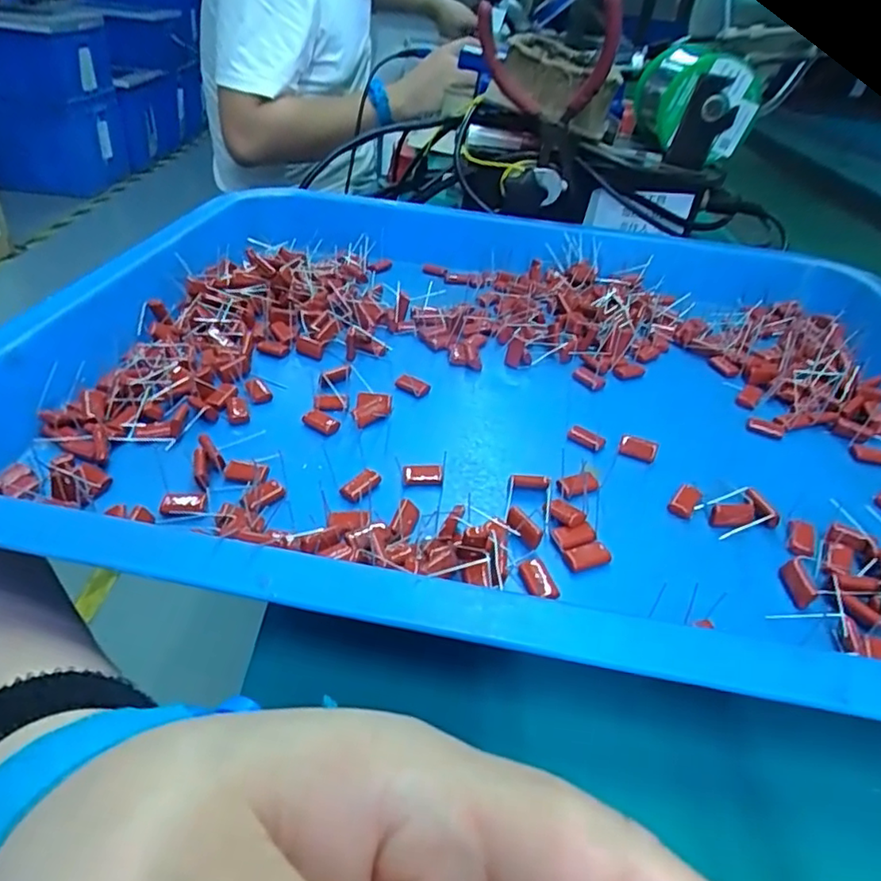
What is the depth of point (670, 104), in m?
0.436
